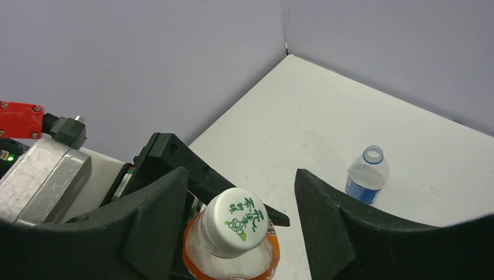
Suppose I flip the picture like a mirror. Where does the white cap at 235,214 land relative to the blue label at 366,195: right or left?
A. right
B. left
A

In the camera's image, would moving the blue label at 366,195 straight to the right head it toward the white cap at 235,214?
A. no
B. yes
A

